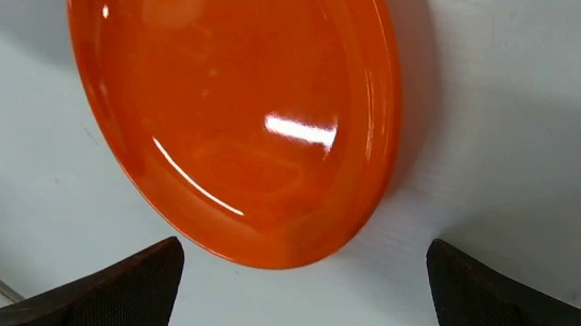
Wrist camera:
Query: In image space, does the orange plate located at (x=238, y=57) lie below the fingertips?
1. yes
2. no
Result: 2
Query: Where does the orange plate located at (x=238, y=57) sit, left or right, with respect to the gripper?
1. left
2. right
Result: 1
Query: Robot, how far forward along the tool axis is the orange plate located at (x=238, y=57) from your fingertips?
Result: 2 inches
